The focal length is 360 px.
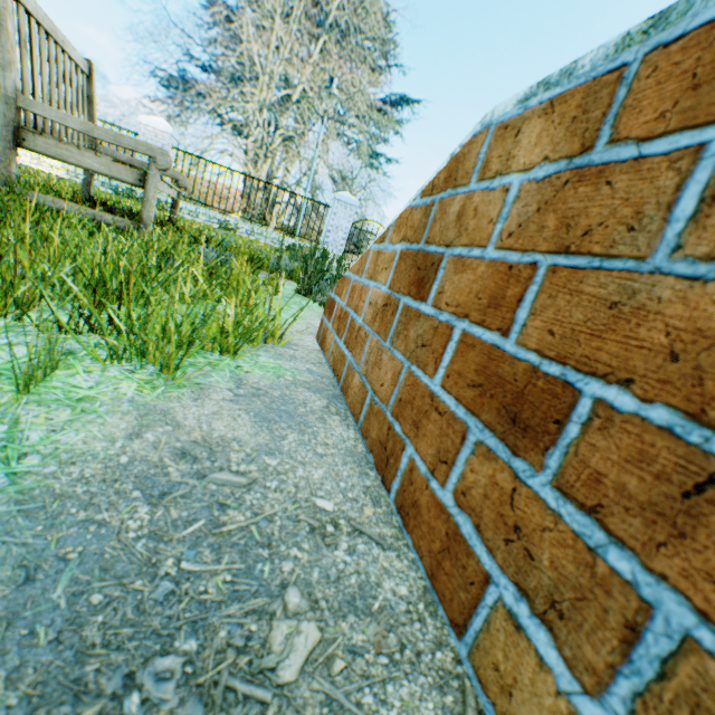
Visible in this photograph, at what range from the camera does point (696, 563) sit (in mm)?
247

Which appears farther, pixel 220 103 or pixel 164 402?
pixel 220 103

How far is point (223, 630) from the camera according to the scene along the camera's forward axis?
383 mm

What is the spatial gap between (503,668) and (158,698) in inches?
13.0

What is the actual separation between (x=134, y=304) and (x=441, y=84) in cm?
7085

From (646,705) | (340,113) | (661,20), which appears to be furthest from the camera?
(340,113)

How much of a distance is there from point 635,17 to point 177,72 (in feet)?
202

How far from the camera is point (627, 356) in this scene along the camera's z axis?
1.06 feet

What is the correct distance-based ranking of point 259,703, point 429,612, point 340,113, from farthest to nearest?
point 340,113
point 429,612
point 259,703

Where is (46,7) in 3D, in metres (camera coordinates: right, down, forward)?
(-35.19, -39.62, 40.44)

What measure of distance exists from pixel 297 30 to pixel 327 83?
709cm

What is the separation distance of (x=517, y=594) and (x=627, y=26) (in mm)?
74575

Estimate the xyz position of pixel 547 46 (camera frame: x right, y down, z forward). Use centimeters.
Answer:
(2729, -4458, 5122)

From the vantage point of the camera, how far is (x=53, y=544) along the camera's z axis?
1.35ft

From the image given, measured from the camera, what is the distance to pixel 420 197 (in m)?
0.89

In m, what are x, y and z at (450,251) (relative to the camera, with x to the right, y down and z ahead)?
(0.18, -0.20, 0.68)

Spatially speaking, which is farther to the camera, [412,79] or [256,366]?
[412,79]

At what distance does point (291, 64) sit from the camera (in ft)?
172

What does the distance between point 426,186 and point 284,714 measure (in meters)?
0.95

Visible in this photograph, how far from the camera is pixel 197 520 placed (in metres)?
0.51

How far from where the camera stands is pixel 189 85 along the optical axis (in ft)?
165

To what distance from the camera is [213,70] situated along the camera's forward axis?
50.2 meters

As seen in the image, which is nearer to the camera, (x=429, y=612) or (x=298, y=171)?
(x=429, y=612)
